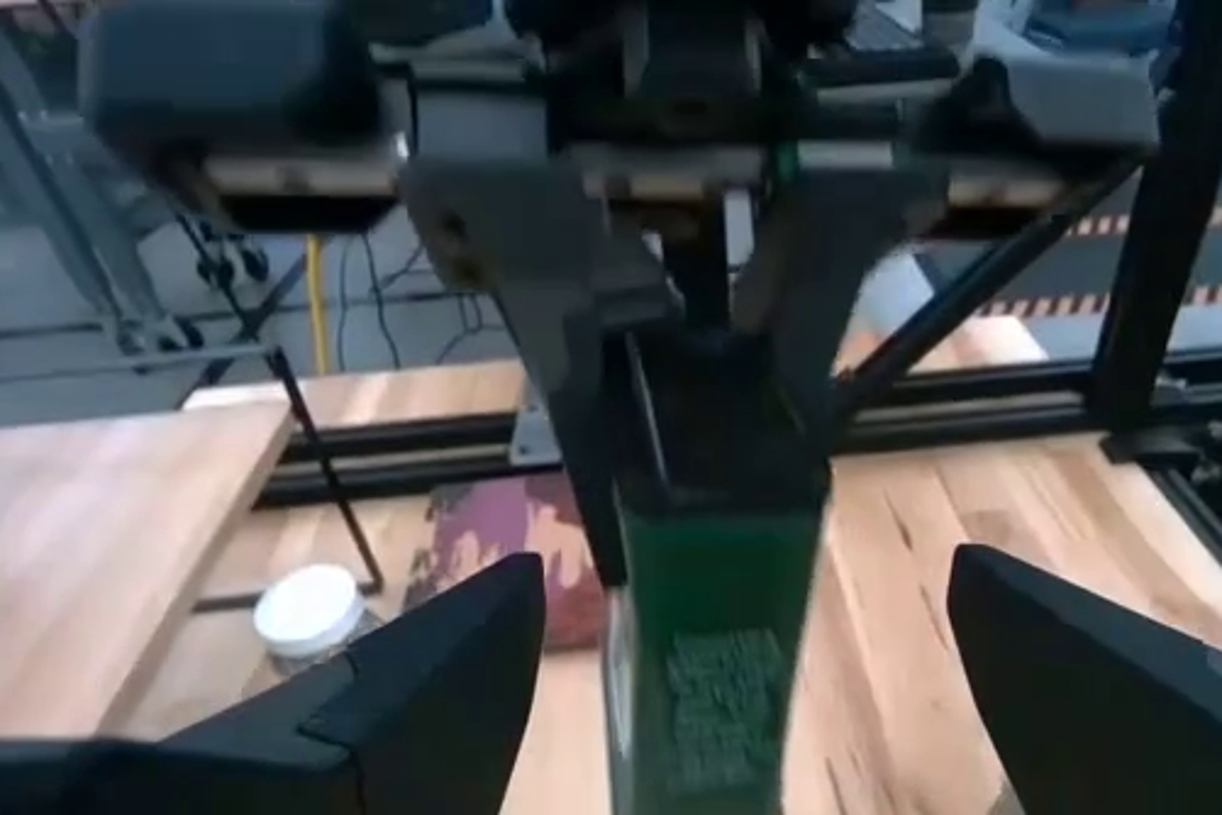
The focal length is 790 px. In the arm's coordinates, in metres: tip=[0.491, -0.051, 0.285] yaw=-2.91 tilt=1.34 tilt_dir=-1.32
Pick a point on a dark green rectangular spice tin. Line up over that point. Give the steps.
Dark green rectangular spice tin: at (718, 696)
Spot straight below the gripper: (760, 604)
Error right in the picture ≈ -0.007 m
Error up in the picture ≈ 0.001 m
Picture right, in the arm's axes = (cos(yaw), sin(yaw)) = (cos(-2.91), sin(-2.91)) = (-0.973, -0.230)
Picture up, in the arm's axes = (-sin(yaw), cos(yaw)) = (0.230, -0.973)
Move = error right * picture right + error up * picture up = -0.007 * (-0.973, -0.230) + 0.001 * (0.230, -0.973) = (0.007, 0.001) m
New position = tip + move = (0.491, -0.051) + (0.007, 0.001) = (0.498, -0.050) m
Distance to move = sqrt(0.007^2 + 0.001^2) = 0.007 m
Already lined up (within 0.02 m)? 0.007 < 0.02, so yes
